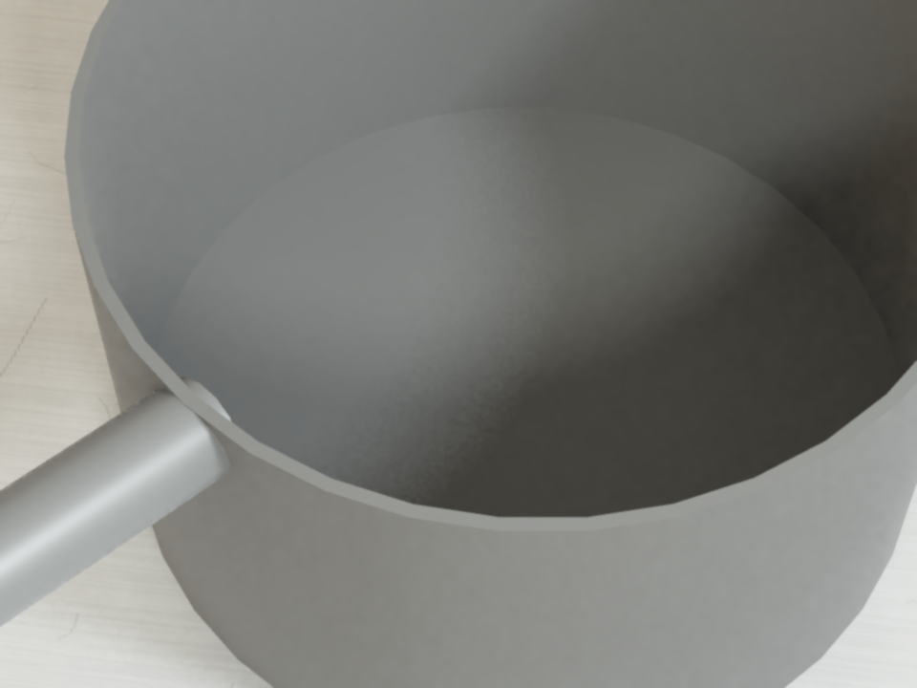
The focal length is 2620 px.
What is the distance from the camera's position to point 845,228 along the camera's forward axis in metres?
0.67

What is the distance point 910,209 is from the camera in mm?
626

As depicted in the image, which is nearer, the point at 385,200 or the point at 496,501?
the point at 496,501

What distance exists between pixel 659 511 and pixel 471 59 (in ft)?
0.70

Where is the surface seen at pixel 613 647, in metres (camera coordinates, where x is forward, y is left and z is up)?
(0.548, -0.033, -0.064)

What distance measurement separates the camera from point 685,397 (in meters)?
0.65

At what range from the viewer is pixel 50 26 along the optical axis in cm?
72.3

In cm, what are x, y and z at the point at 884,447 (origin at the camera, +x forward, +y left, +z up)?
(53.2, -8.6, -2.1)

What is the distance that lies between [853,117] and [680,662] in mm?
152

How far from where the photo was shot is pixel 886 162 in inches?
24.88

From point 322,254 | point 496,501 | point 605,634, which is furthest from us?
point 322,254

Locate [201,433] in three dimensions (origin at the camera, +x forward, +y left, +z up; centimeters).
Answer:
(51.7, 5.1, -1.8)

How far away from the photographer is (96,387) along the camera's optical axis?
2.157 ft

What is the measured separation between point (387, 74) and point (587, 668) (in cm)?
19.3

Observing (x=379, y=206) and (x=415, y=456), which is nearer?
(x=415, y=456)

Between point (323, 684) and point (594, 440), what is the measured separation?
99mm

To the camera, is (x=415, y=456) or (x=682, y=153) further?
(x=682, y=153)

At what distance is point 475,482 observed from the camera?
637mm

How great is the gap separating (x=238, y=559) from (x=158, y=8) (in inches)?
5.07

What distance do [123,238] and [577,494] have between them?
126 millimetres

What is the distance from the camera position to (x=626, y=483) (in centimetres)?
63.7

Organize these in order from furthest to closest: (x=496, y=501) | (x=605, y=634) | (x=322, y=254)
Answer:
(x=322, y=254), (x=496, y=501), (x=605, y=634)

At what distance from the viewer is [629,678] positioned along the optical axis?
56.3cm
